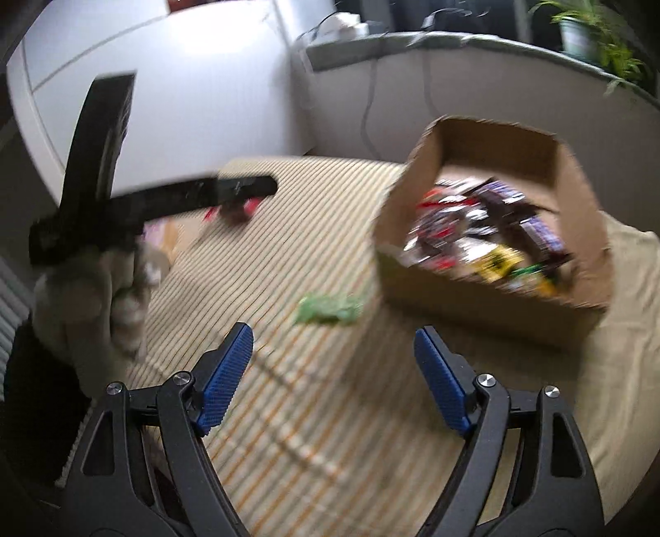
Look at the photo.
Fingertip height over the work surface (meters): 0.049
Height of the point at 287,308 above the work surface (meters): 0.000
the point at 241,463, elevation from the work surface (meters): 0.000
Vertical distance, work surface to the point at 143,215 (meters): 0.130
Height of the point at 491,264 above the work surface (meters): 0.020
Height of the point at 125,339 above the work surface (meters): 0.071
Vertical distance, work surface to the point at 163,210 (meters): 0.125
